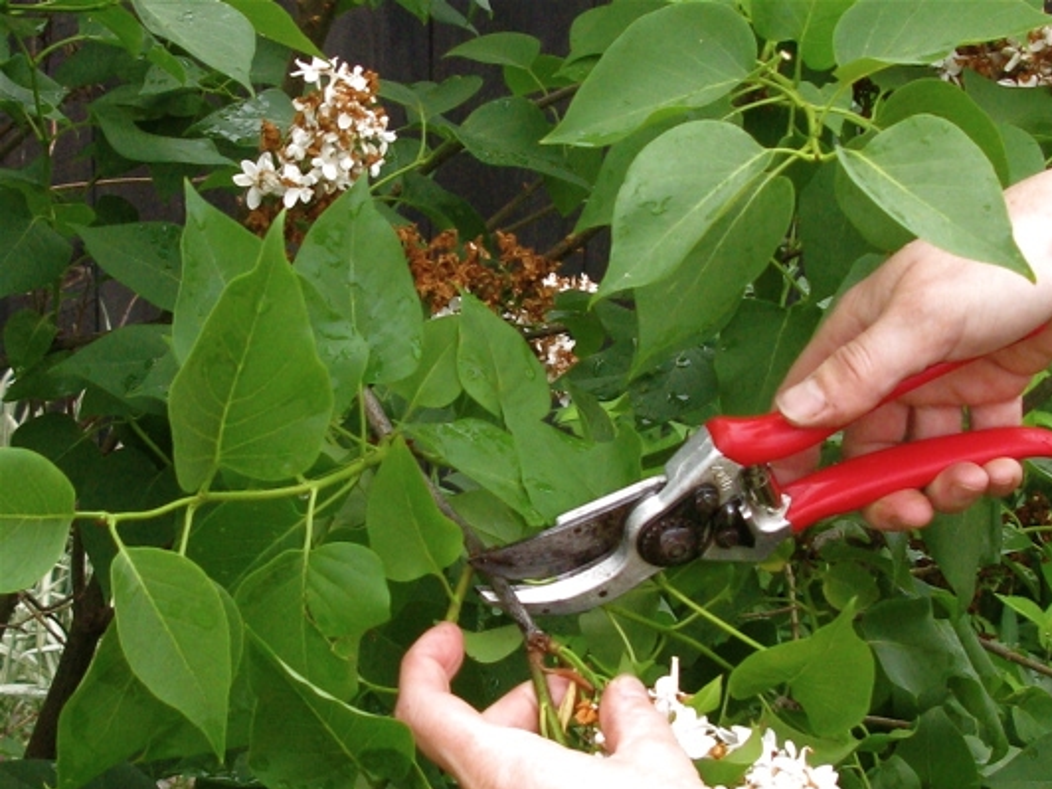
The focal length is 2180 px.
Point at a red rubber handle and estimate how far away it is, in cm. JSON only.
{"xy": [908, 469], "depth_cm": 85.0}
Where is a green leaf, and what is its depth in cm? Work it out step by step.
Location: (252, 382)
Endpoints: (234, 469), (281, 224)
Apparent size = √((281 - 234)² + (469 - 224)²) = 249 px
Physical size ≈ 7.4 cm
Distance = focal length · physical size / apparent size = 2180 · 7.4 / 249 = 64.8 cm
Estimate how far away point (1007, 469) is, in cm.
85.7
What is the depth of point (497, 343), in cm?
77.1
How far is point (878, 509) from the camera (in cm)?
86.3
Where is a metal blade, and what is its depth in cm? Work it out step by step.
Location: (570, 538)
Endpoints: (481, 572), (663, 483)
Apparent size = √((663 - 481)² + (572 - 483)²) = 203 px
Physical size ≈ 7.2 cm
Distance = focal length · physical size / apparent size = 2180 · 7.2 / 203 = 77.3 cm
